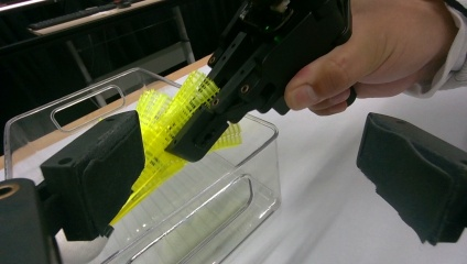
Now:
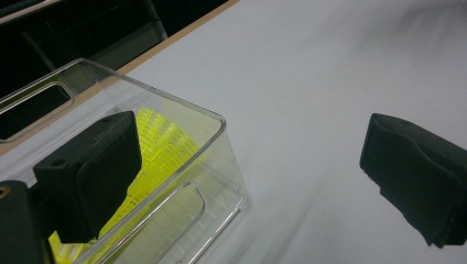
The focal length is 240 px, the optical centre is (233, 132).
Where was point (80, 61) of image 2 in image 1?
[137, 69]
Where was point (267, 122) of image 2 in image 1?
[297, 140]
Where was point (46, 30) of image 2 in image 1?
[86, 40]
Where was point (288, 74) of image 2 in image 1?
hidden
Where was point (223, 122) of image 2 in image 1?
[276, 131]
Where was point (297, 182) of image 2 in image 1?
[325, 192]
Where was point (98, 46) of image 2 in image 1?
[129, 59]
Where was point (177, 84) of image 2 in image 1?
hidden
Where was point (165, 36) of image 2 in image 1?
[192, 56]
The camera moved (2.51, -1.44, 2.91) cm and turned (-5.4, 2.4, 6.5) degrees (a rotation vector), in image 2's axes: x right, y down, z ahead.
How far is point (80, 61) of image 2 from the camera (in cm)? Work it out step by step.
Match in image 1: (137, 69)
Lens distortion: small
With the camera's turn undone = (137, 69) rotated by (5.4, -2.4, -6.5) degrees = (114, 55)
Parallax in x = 114 - 80 = 34 px
Pixels from centre = 114 - 233 = -119 px
Depth = (focal length * move right - pixels from centre * move ahead) / parallax = (240 * 2.51 - (-119) * 2.91) / 34 = (602.4 - (-346.29)) / 34 = 948.69 / 34 = 27.9 cm
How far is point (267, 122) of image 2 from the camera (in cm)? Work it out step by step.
Match in image 1: (297, 140)
Lens distortion: small
With the camera's turn undone = (297, 140) rotated by (5.4, -2.4, -6.5) degrees = (286, 111)
Parallax in x = 286 - 267 = 19 px
Pixels from centre = 286 - 233 = 53 px
Depth = (focal length * move right - pixels from centre * move ahead) / parallax = (240 * 2.51 - 53 * 2.91) / 19 = (602.4 - 154.23) / 19 = 448.17 / 19 = 23.6 cm
